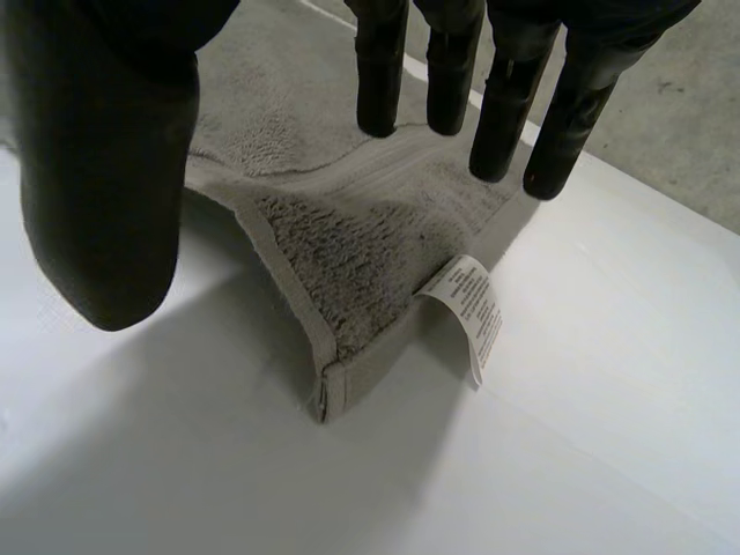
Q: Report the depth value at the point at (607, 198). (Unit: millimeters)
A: Its depth is about 505 mm.
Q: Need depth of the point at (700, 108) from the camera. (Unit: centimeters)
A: 53.7 cm, roughly.
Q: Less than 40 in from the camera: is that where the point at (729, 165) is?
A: Yes
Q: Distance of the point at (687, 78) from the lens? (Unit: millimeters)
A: The point at (687, 78) sits about 530 mm away.
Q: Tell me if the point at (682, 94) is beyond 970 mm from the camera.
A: No
